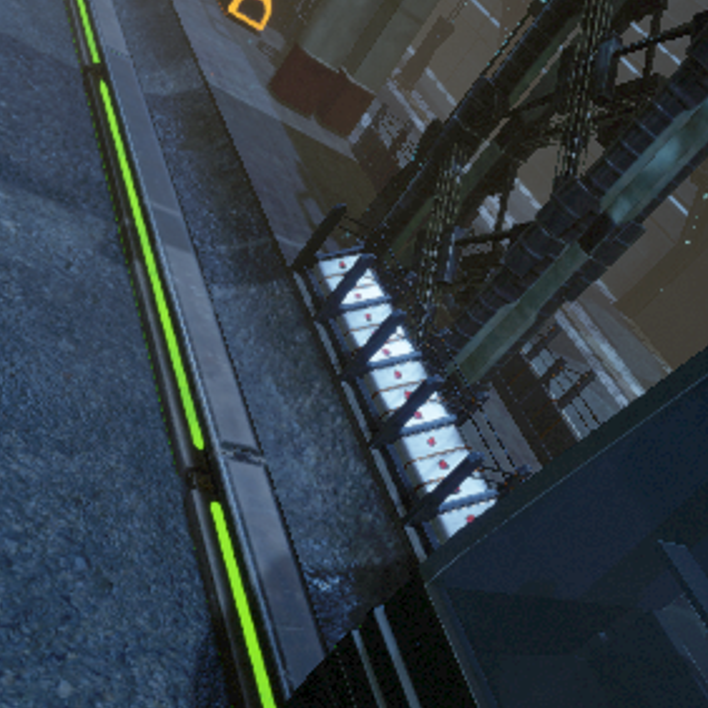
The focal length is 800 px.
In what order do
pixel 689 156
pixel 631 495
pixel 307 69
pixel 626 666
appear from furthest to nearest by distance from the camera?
pixel 307 69 > pixel 689 156 > pixel 626 666 > pixel 631 495

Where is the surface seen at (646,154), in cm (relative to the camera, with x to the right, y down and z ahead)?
(341, -228, 977)

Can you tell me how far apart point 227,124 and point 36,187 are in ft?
14.9

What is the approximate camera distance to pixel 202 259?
506 inches

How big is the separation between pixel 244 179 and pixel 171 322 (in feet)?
15.4

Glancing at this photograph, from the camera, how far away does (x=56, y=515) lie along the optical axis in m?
7.66

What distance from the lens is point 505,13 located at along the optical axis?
3042 centimetres

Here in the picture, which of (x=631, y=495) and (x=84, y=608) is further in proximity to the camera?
(x=84, y=608)

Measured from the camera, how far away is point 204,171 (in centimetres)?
1465

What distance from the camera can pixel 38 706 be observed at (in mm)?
6146

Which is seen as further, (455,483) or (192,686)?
(455,483)

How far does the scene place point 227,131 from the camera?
1520 cm

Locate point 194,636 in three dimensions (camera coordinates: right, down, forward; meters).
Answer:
(-1.57, 2.78, 7.58)

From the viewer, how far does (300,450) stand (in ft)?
33.5

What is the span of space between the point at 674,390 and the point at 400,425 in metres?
5.74

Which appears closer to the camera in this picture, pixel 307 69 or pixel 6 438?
pixel 6 438

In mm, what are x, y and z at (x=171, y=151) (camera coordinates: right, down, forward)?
(-3363, -3620, 15080)

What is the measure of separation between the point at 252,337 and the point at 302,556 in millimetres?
3752

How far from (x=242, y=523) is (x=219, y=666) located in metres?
1.42

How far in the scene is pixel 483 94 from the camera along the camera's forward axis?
460 inches

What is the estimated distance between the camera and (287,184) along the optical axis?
49.2 ft

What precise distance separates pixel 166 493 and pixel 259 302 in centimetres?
414

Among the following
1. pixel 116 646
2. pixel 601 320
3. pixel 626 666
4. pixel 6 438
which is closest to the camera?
pixel 626 666
